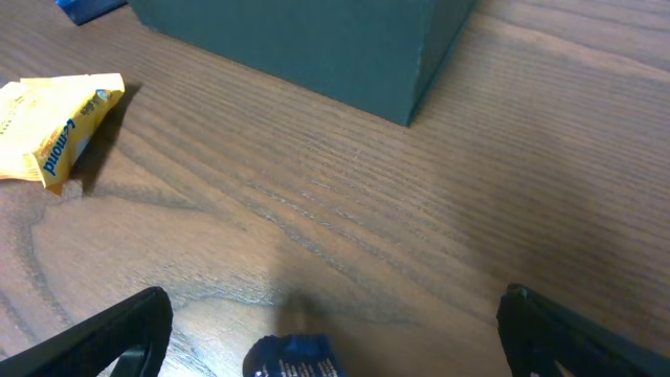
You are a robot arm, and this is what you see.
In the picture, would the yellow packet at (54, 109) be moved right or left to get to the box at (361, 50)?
right
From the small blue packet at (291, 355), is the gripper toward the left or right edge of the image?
right
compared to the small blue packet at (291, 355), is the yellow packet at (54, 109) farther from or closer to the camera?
farther
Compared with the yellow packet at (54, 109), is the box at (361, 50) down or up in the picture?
up
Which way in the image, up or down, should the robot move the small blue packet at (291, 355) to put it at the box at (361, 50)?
up
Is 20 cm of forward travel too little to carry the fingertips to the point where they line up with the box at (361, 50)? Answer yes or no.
no
